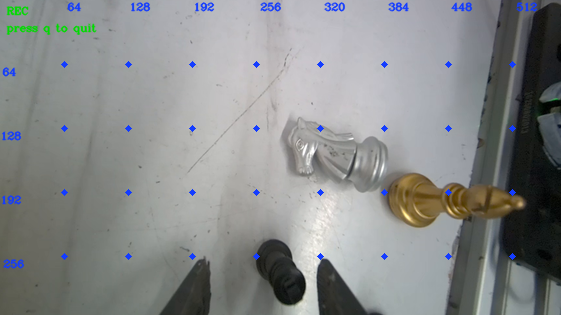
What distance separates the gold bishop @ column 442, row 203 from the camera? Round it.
about 11 cm

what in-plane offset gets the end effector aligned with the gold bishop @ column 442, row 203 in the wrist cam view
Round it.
right: 9 cm, up: 2 cm

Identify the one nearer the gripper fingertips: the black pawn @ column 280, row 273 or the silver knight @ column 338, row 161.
the black pawn

